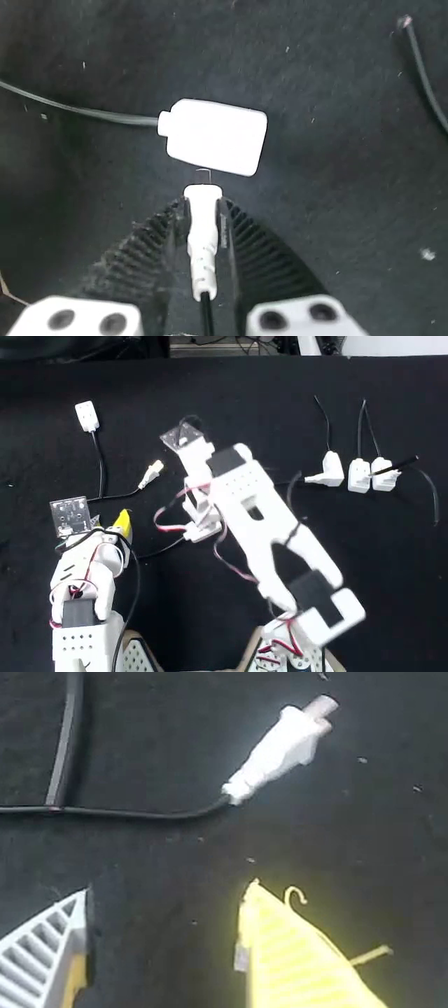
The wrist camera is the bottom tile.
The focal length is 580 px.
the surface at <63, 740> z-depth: 21.2 centimeters
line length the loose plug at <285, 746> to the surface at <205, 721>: 3.8 centimeters
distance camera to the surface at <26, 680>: 22.4 centimeters
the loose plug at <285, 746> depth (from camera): 21.5 centimeters
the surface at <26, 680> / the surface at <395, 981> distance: 17.4 centimeters
